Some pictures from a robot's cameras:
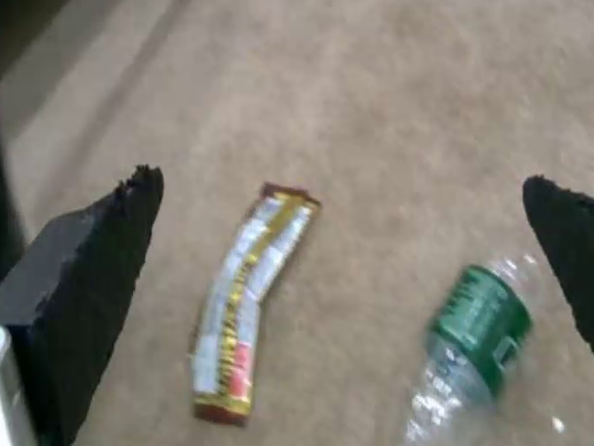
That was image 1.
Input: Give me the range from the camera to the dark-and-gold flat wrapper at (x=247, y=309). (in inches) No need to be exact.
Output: 16
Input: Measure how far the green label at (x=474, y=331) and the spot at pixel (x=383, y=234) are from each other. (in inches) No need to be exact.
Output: 6
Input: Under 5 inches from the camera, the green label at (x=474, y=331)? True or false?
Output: false
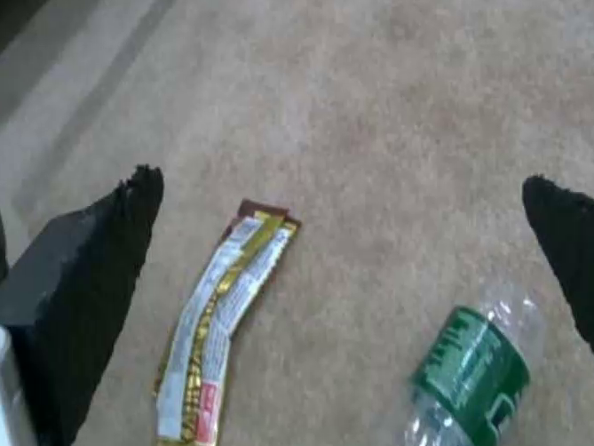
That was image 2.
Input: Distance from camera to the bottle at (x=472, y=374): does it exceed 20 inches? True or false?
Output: false
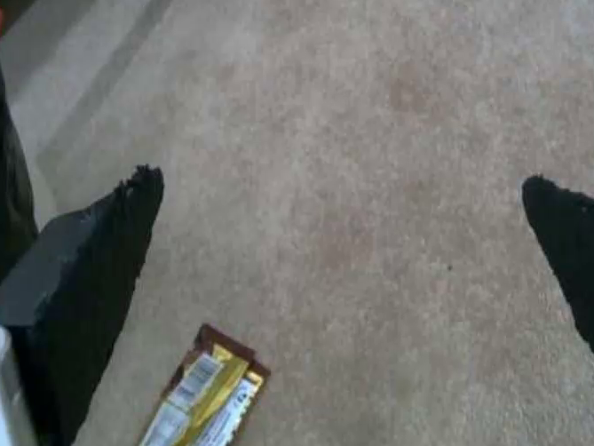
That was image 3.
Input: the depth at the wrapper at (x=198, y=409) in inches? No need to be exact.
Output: 13
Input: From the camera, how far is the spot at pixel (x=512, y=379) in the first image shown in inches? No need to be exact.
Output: 13
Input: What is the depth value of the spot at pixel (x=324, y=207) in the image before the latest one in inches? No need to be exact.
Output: 17
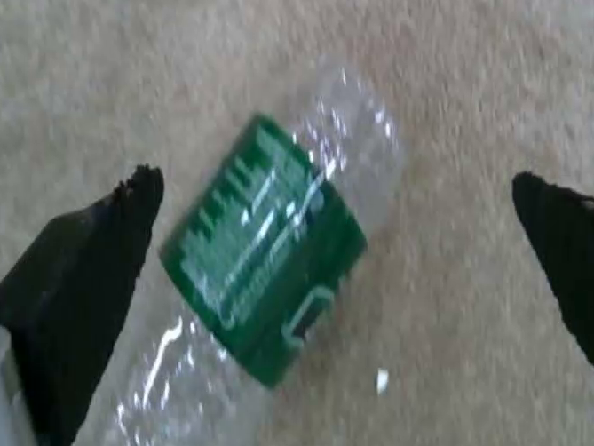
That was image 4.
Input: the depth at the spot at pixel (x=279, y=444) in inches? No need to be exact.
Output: 7
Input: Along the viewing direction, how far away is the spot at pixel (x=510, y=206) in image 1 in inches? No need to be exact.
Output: 16
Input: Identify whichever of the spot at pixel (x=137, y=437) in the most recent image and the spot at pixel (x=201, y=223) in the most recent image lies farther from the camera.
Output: spot at pixel (x=137, y=437) in the most recent image
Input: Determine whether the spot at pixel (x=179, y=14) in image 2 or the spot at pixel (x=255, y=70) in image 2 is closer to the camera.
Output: spot at pixel (x=255, y=70) in image 2
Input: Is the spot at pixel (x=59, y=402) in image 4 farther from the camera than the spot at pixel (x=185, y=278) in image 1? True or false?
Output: false
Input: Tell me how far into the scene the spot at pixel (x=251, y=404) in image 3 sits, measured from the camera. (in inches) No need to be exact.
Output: 13
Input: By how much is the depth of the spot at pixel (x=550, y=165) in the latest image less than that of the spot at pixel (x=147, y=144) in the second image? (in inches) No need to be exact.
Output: 14
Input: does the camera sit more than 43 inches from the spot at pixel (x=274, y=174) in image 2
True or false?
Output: false
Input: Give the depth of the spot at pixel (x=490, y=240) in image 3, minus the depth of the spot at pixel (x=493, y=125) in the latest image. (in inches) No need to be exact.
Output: 5
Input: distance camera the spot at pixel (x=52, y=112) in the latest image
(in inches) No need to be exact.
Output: 8
